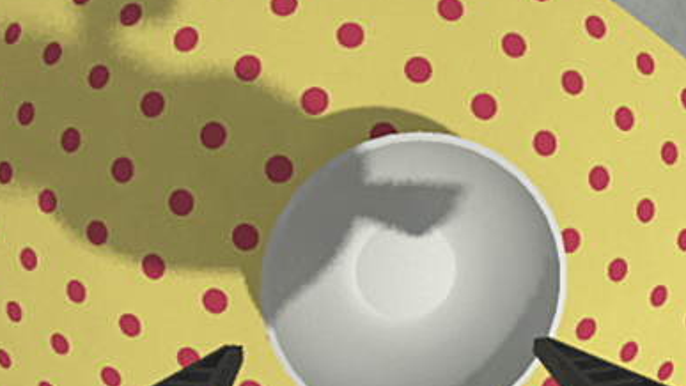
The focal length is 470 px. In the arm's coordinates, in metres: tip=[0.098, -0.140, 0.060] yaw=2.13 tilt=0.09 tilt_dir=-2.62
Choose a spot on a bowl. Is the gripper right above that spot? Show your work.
Bowl: at (412, 282)
Spot straight below the gripper: (373, 280)
Offset right in the picture ≈ 0.018 m
Offset up in the picture ≈ -0.001 m
Picture right, in the arm's axes = (cos(yaw), sin(yaw)) = (cos(2.13), sin(2.13)) = (-0.531, 0.848)
Picture up, in the arm's axes = (-sin(yaw), cos(yaw)) = (-0.848, -0.531)
Move = offset right * picture right + offset up * picture up = 0.018 * (-0.531, 0.848) + (-0.001) * (-0.848, -0.531) = (-0.009, 0.016) m
New position = tip + move = (0.098, -0.140) + (-0.009, 0.016) = (0.089, -0.124) m
Distance to move = sqrt((-0.009)^2 + 0.016^2) = 0.018 m
Lined up (within 0.02 m)? 0.018 < 0.02, so yes
